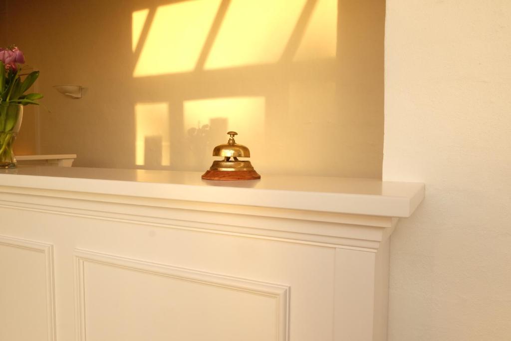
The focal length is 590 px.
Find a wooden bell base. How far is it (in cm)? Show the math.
Pixel: (231, 175)
Edge pixels: (202, 175), (260, 175)
Span in the image = 260 - 202 = 58 px
Physical span ≈ 9.9 cm
Depth = focal length × physical span / span in the image = 590 × 9.9 / 58 = 100.7 cm
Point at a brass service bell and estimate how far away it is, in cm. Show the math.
Pixel: (231, 163)
Edge pixels: (202, 174), (249, 157)
Span in the image = √((249 - 202)² + (174 - 157)²) = 50 px
Physical span ≈ 8.7 cm
Depth = focal length × physical span / span in the image = 590 × 8.7 / 50 = 102.7 cm
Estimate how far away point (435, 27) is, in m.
0.931
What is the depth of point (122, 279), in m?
1.052
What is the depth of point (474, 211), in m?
0.923
